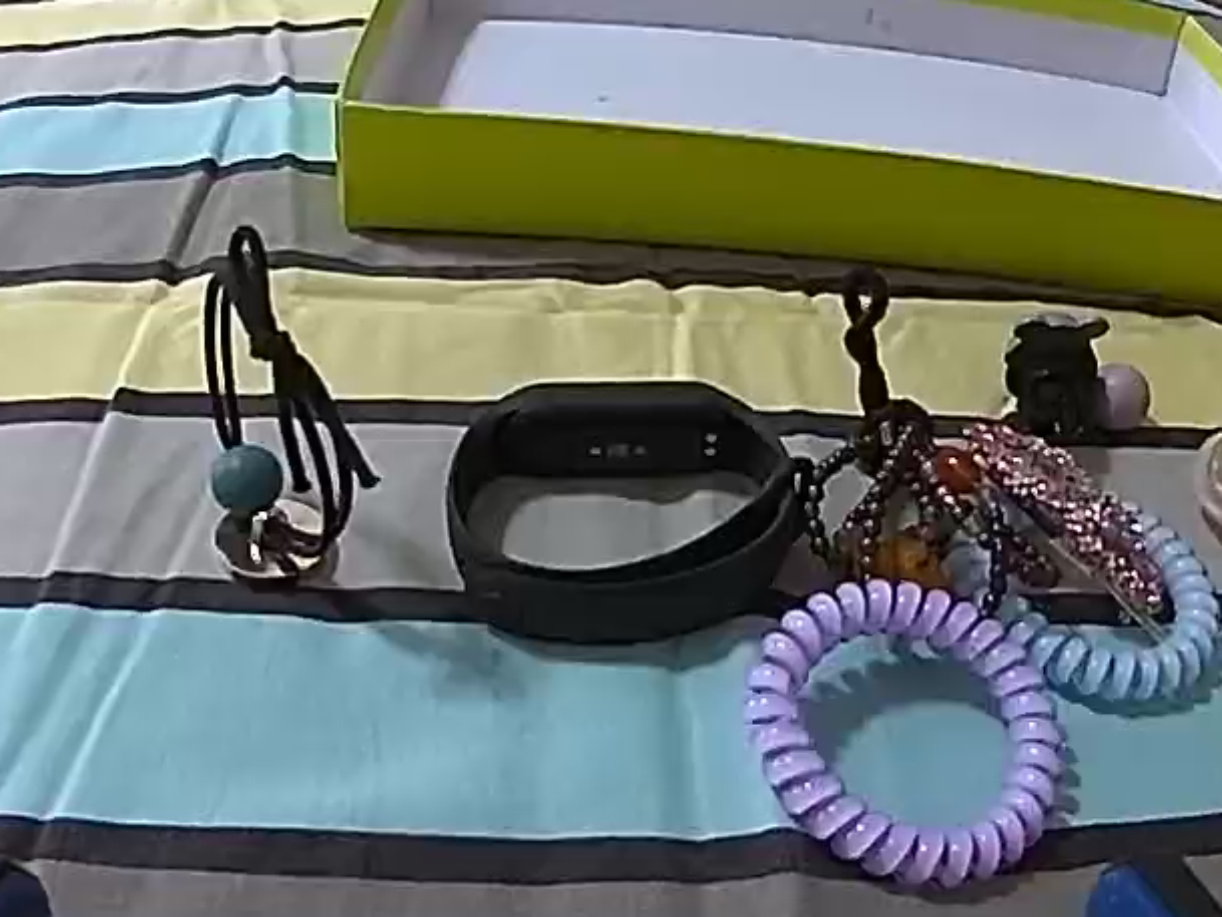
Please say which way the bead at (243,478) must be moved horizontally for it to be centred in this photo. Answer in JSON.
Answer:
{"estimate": "right"}
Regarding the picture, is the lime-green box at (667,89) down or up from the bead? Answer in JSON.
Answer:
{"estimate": "up"}
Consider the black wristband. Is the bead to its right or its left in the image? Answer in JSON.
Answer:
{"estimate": "left"}
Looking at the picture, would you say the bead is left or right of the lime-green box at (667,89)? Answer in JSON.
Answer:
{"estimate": "left"}
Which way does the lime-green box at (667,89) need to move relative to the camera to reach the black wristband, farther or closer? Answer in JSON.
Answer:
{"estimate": "closer"}
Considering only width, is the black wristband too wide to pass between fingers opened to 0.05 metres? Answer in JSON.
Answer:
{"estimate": true}
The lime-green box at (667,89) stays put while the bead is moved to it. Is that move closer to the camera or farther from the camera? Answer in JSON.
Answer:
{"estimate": "farther"}
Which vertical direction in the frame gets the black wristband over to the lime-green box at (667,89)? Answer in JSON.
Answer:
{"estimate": "up"}
